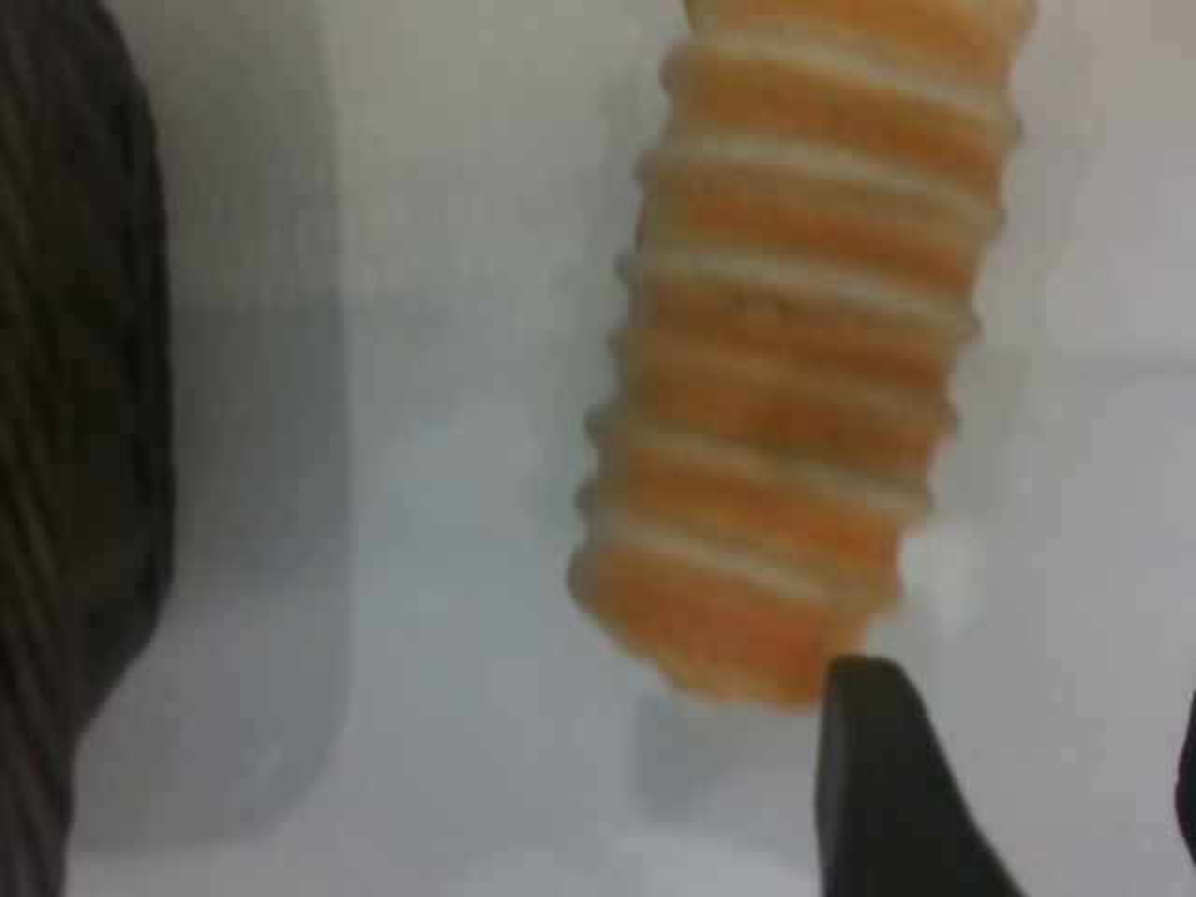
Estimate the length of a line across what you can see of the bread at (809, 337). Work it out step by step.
Real size: about 5.5 cm
Opposite edges: (633, 303), (952, 365)
Size in the image = sqrt((952 - 633)^2 + (365 - 303)^2) = 325 px
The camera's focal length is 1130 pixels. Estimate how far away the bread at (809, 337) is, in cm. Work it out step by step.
Distance from the camera = focal length * real size / size in the image = 1130 * 5.5 / 325 = 19.1 cm
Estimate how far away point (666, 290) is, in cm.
19.4
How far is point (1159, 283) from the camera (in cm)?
21.6
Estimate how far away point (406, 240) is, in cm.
23.9
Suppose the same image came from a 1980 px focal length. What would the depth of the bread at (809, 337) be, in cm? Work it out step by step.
Distance from the camera = focal length * real size / size in the image = 1980 * 5.5 / 325 = 33.5 cm
